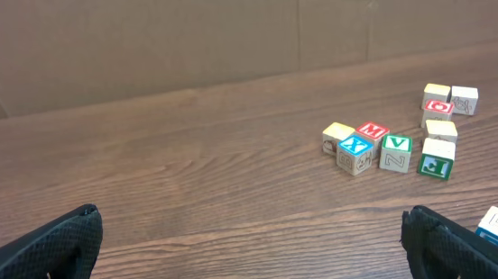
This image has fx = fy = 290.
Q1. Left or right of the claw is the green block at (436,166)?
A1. Going by the photo, right.

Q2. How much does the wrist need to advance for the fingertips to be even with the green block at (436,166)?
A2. Close to 18.7 centimeters.

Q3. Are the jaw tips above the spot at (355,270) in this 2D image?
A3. Yes.

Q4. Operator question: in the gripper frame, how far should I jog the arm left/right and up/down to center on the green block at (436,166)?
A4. Move the gripper 19.9 centimeters right and 11.2 centimeters down.

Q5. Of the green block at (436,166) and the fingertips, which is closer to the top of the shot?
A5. The green block at (436,166) is closer to the top edge than the fingertips.

